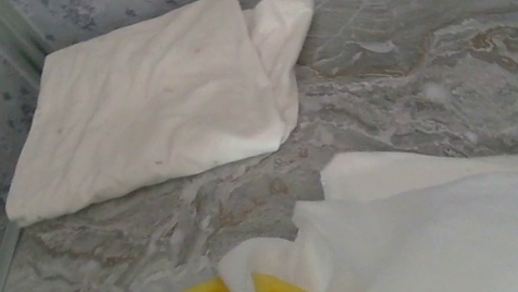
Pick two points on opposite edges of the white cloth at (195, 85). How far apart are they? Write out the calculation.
Real size ≈ 27.9 cm
Endpoints: (28, 137), (298, 54)
Apparent size = √((298 - 28)² + (137 - 54)²) = 282 px
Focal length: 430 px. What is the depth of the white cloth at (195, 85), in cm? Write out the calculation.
Depth = focal length × real size / apparent size = 430 × 27.9 / 282 = 42.5 cm
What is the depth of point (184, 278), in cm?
30.5
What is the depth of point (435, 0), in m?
0.380
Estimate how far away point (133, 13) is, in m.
0.506
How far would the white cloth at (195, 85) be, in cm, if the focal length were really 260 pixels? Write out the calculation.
Depth = focal length × real size / apparent size = 260 × 27.9 / 282 = 25.7 cm
